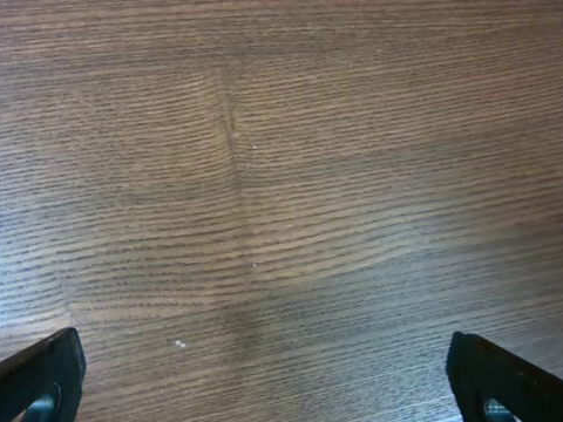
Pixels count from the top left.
From the viewpoint of this photo, the point at (x=296, y=127) is 18 centimetres away.
The z-distance from the camera to the point at (x=278, y=72) is 18 centimetres.
The distance from the camera to the point at (x=246, y=399) is 16 centimetres.
Along the camera's viewing axis, the point at (x=351, y=306) is 17 centimetres out.
Judging by eye, the point at (x=192, y=81) is 17 centimetres from the camera.
Looking through the camera, the point at (x=421, y=395) is about 17 centimetres away.
